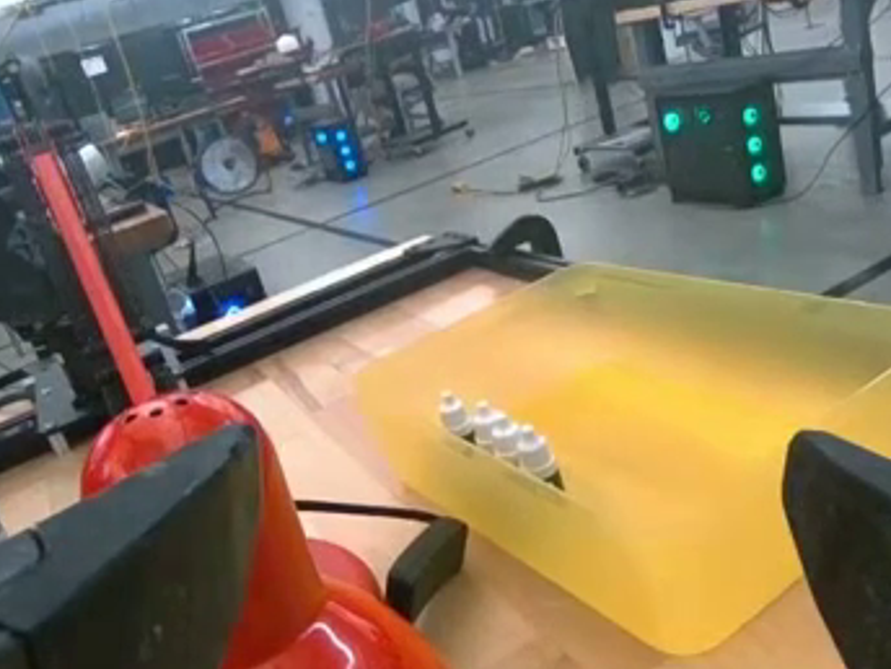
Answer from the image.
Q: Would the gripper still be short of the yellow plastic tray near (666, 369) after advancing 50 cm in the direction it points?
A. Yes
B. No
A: B
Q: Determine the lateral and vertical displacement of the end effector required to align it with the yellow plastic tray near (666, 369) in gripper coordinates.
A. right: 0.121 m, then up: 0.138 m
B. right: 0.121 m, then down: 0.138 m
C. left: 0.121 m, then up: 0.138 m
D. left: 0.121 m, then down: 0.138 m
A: B
